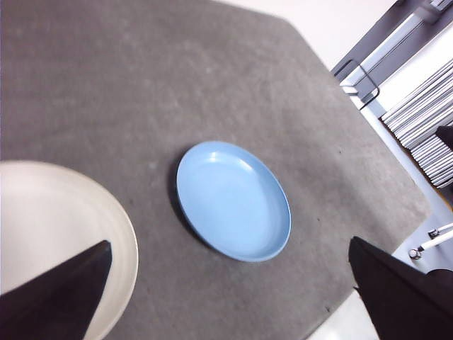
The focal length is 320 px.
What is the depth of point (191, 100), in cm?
58.7
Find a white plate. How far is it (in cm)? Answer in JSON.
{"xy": [57, 212], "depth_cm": 35.0}
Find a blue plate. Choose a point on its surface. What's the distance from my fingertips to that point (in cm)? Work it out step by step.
Where the fingertips would meet: pixel (234, 247), depth ≈ 12.3 cm
Blue plate: pixel (233, 201), depth ≈ 49.6 cm
Ahead = object depth - fingertip depth = 49.6 - 12.3 = 37.3 cm
Right of the fingertips ≈ 0.2 cm
Down from the fingertips ≈ 1.9 cm
Straight-line distance = √(ahead² + right² + down²) = √(37.3² + 0.2² + 1.9²) = 37.3 cm
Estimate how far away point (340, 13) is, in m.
1.314
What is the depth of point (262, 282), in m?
0.448
